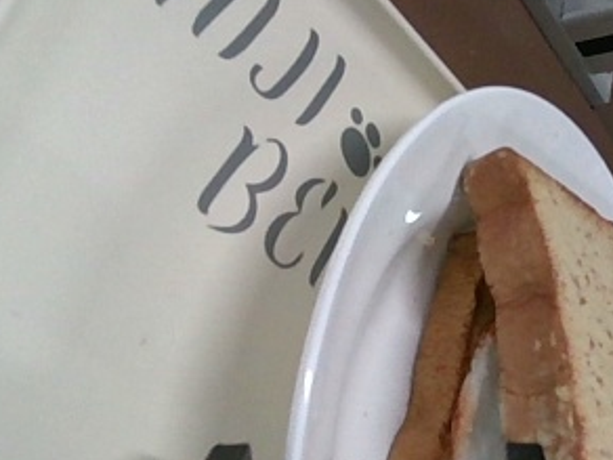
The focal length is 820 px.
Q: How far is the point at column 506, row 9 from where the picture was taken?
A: The camera is 321 millimetres from the point at column 506, row 9.
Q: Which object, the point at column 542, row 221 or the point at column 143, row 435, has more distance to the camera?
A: The point at column 542, row 221 is more distant.
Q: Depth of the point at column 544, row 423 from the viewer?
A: I'd say 191 millimetres.
